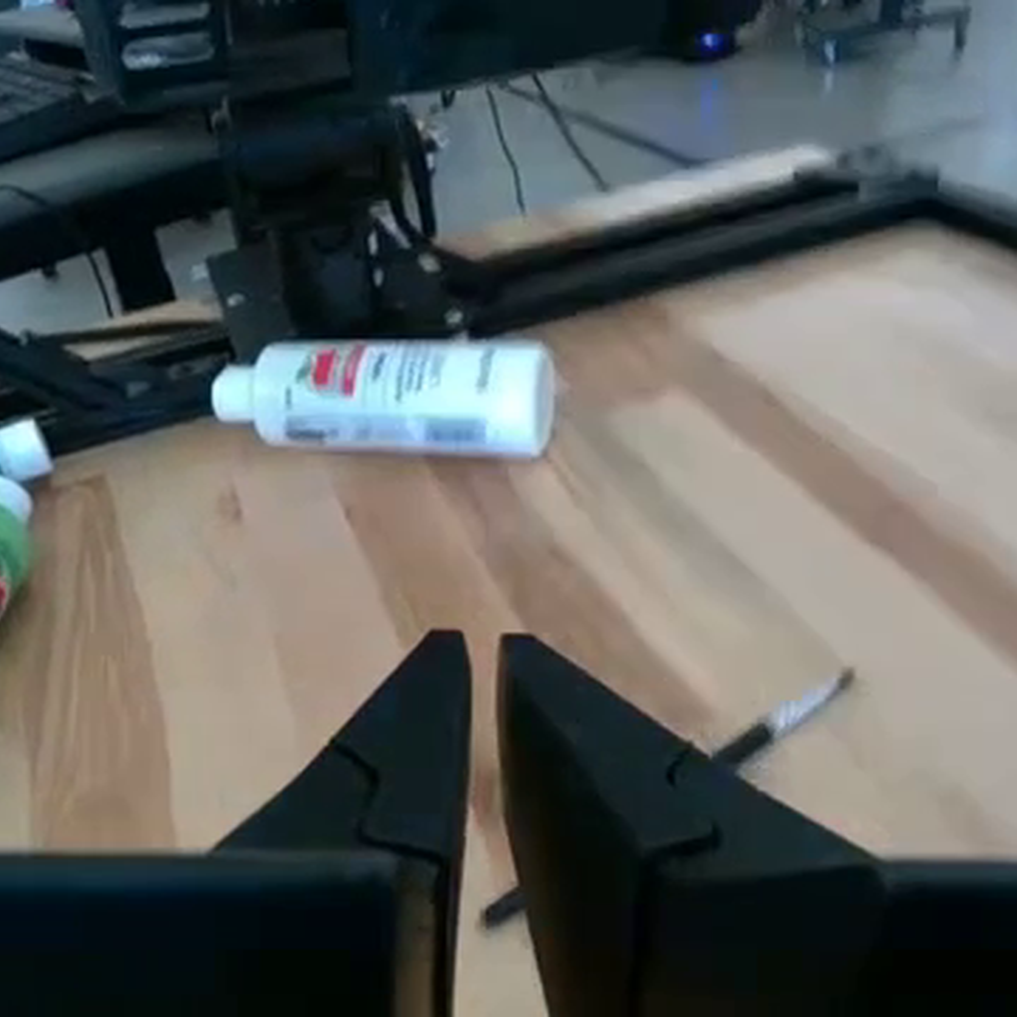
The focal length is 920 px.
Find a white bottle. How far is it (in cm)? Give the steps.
Position in the image: (394, 396)
Edge pixels: (213, 399), (552, 399)
Span in the image = 552 - 213 = 339 px
True span ≈ 16.4 cm
Depth = focal length * true span / span in the image = 920 * 16.4 / 339 = 44.5 cm
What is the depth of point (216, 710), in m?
0.322
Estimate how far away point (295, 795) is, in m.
0.066
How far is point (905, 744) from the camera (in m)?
0.268
